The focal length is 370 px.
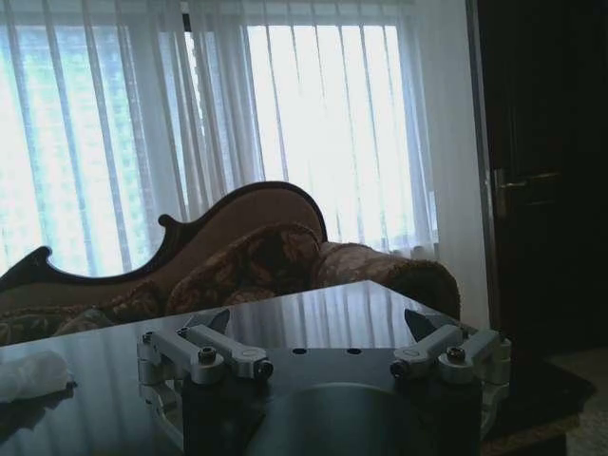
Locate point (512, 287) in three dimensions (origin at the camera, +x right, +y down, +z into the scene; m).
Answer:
(1.083, 0.292, 1.883)

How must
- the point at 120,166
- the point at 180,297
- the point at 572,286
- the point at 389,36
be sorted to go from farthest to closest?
the point at 389,36
the point at 120,166
the point at 572,286
the point at 180,297

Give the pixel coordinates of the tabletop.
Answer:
(361, 318)

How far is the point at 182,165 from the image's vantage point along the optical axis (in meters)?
2.385

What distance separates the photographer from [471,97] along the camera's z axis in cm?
188.6

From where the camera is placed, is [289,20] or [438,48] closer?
[438,48]

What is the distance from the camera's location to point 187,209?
2.407 m

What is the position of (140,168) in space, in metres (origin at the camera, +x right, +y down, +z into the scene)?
(-0.995, -0.384, 2.309)

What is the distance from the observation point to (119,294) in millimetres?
1718

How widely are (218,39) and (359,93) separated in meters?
1.037

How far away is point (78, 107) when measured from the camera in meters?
2.201

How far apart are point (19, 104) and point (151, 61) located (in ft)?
2.569

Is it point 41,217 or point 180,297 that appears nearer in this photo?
point 180,297

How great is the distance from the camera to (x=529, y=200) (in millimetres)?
1822

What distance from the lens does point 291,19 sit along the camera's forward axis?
2.539 m

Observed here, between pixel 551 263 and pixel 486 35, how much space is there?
1167mm

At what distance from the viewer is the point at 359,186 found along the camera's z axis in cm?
271.0

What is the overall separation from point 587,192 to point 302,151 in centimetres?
164.8
